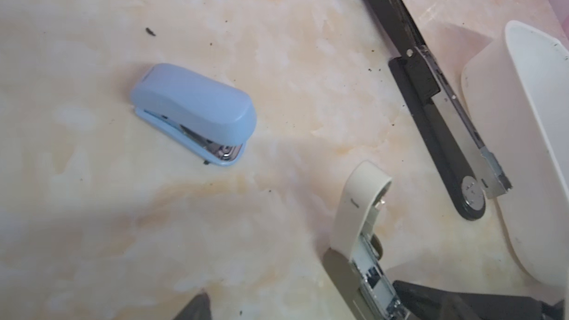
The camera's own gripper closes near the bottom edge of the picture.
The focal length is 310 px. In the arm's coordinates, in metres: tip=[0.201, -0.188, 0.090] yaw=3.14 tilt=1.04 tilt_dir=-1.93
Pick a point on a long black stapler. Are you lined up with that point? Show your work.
Long black stapler: at (432, 102)
Spot straight below the gripper: (235, 311)
Gap right in the image ≈ 0.150 m
Gap up in the image ≈ 0.150 m
Image right, in the arm's axes = (cos(yaw), sin(yaw)) = (cos(3.14), sin(3.14)) = (-1.000, 0.002)
Image up, in the arm's axes = (-sin(yaw), cos(yaw)) = (-0.002, -1.000)
Move = gap right · image right + gap up · image up = 0.150 · (-1.000, 0.002) + 0.150 · (-0.002, -1.000) = (-0.150, -0.150) m
Target = tip + move = (0.201, -0.188) + (-0.150, -0.150) = (0.051, -0.338) m
Distance to move = √((-0.150)² + (-0.150)²) = 0.212 m
Lined up (within 0.02 m)? 0.212 ≥ 0.02, so no
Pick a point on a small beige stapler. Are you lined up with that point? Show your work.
Small beige stapler: at (354, 270)
Spot straight below the gripper: (235, 311)
Gap right in the image ≈ 0.062 m
Gap up in the image ≈ 0.018 m
Image right, in the arm's axes = (cos(yaw), sin(yaw)) = (cos(3.14), sin(3.14)) = (-1.000, 0.002)
Image up, in the arm's axes = (-sin(yaw), cos(yaw)) = (-0.002, -1.000)
Move = gap right · image right + gap up · image up = 0.062 · (-1.000, 0.002) + 0.018 · (-0.002, -1.000) = (-0.062, -0.018) m
Target = tip + move = (0.201, -0.188) + (-0.062, -0.018) = (0.139, -0.206) m
Distance to move = √((-0.062)² + (-0.018)²) = 0.065 m
Lined up (within 0.02 m)? 0.065 ≥ 0.02, so no
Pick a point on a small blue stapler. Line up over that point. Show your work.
Small blue stapler: at (205, 113)
Spot straight below the gripper: (235, 311)
Gap right in the image ≈ -0.035 m
Gap up in the image ≈ 0.079 m
Image right, in the arm's axes = (cos(yaw), sin(yaw)) = (cos(3.14), sin(3.14)) = (-1.000, 0.002)
Image up, in the arm's axes = (-sin(yaw), cos(yaw)) = (-0.002, -1.000)
Move = gap right · image right + gap up · image up = -0.035 · (-1.000, 0.002) + 0.079 · (-0.002, -1.000) = (0.035, -0.079) m
Target = tip + move = (0.201, -0.188) + (0.035, -0.079) = (0.236, -0.267) m
Distance to move = √(0.035² + (-0.079)²) = 0.086 m
Lined up before moving (within 0.02 m)? 0.086 ≥ 0.02, so no
